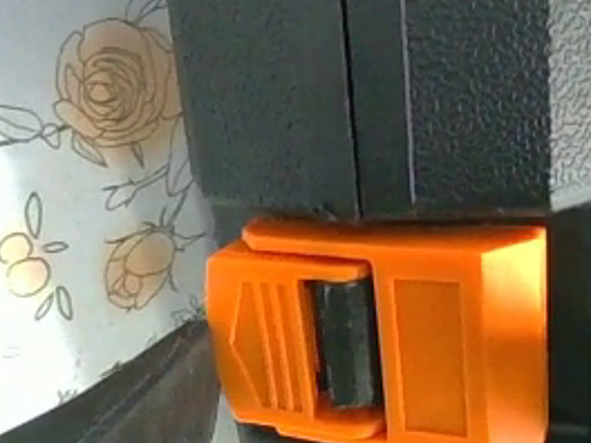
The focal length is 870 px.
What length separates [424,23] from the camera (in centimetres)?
11.7

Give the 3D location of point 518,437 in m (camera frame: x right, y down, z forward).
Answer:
(0.034, 0.034, 0.131)

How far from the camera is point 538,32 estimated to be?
112mm

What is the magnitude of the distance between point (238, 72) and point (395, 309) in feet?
0.14

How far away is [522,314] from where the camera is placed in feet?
0.41

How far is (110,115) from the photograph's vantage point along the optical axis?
18.4 centimetres

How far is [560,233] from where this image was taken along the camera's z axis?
0.13m

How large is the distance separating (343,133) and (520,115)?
0.03 m

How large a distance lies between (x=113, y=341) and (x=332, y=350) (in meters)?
0.07

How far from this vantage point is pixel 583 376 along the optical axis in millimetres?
134

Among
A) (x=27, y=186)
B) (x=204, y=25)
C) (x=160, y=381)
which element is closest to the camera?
(x=160, y=381)

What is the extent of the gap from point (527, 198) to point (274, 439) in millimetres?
67

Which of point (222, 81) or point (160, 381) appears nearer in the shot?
point (160, 381)

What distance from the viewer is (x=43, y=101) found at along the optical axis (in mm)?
174

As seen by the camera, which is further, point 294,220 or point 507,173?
point 294,220

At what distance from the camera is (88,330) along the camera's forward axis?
0.19 metres

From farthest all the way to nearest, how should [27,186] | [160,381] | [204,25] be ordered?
[27,186], [204,25], [160,381]

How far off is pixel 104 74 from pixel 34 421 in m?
0.10

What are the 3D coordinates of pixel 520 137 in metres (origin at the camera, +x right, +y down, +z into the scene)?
(0.031, -0.012, 0.118)

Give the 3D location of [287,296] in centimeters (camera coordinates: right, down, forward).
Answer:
(-0.1, 1.2, 13.7)

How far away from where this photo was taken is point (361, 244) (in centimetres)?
13.0

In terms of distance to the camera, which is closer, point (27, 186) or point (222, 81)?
point (222, 81)

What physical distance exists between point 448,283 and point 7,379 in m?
0.10
